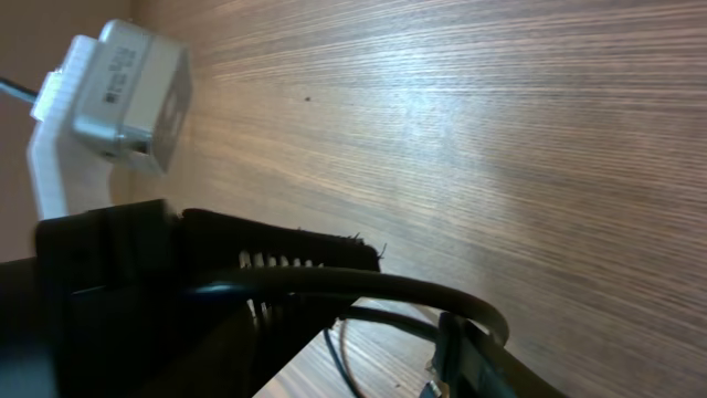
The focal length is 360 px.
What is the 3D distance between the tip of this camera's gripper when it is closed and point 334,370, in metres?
0.30

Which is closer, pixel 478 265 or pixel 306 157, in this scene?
pixel 478 265

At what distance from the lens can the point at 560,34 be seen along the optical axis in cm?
21.2

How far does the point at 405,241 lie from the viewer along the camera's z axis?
294 mm

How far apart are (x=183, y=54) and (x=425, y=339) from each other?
255 mm

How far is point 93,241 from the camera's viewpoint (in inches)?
3.33

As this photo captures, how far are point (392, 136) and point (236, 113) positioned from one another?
0.785ft

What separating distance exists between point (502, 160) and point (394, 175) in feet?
0.28

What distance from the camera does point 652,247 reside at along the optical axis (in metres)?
0.19

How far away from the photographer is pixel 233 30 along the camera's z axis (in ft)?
1.45

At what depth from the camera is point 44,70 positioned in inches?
23.48

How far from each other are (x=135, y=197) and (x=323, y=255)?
701 millimetres

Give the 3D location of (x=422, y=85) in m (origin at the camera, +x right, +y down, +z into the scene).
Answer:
(0.056, -0.086, 0.275)

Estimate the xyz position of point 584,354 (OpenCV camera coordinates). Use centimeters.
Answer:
(14.2, 9.4, 21.4)

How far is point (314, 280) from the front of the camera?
101mm

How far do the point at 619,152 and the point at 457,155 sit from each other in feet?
0.31

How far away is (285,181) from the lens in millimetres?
392

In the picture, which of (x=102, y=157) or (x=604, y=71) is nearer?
(x=102, y=157)

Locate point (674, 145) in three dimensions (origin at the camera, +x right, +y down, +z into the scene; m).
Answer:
(0.167, -0.027, 0.183)

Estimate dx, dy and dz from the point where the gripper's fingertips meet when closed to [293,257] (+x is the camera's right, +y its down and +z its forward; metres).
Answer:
(-0.021, -0.013, 0.038)

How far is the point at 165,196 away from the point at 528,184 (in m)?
0.57

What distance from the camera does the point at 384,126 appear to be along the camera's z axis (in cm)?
30.1

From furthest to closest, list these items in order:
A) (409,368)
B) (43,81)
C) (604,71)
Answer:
1. (43,81)
2. (409,368)
3. (604,71)

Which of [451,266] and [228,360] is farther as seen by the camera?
[451,266]

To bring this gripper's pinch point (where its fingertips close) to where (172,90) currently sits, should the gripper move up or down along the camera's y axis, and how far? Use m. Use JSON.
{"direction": "up", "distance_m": 0.073}

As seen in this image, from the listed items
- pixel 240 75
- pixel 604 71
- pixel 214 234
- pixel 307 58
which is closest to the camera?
pixel 214 234

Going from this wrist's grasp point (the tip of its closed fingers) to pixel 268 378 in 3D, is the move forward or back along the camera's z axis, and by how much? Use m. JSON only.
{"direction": "forward", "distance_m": 0.025}
